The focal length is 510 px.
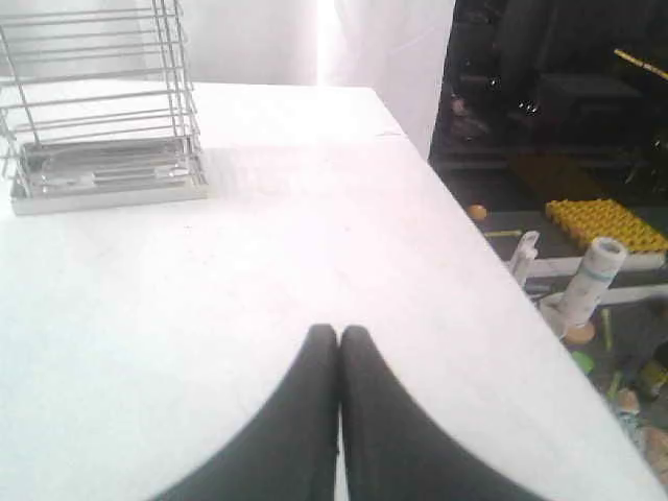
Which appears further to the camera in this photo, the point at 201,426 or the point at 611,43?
the point at 611,43

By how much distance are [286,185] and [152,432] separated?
276mm

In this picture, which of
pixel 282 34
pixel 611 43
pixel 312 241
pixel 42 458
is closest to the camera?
pixel 42 458

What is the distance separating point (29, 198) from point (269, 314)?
224mm

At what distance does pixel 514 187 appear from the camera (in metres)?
1.75

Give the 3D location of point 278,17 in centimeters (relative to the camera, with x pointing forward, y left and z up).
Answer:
(72.8, 7.7, 29.7)

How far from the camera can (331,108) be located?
26.52 inches

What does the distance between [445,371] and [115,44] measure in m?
0.64

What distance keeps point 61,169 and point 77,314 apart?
185 millimetres

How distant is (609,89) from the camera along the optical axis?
191.8 cm

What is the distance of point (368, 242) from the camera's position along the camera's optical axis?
1.432 feet

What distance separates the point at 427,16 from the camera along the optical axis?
75.5 centimetres

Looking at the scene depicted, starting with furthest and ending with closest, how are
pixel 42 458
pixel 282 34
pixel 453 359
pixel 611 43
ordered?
pixel 611 43 → pixel 282 34 → pixel 453 359 → pixel 42 458

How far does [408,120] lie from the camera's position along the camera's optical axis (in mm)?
847

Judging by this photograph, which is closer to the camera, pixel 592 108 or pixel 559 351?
pixel 559 351

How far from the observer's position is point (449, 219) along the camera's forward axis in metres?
0.48

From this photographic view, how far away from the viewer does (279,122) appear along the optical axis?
0.62 m

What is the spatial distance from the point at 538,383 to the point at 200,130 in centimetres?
42.5

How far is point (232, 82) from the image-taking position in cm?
77.1

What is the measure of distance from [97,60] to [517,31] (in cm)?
157.5

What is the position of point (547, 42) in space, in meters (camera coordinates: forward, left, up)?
(1.848, -0.764, 0.661)

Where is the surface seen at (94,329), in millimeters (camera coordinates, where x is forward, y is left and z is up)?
(325, 150, -64)

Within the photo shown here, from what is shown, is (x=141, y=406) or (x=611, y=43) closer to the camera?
(x=141, y=406)
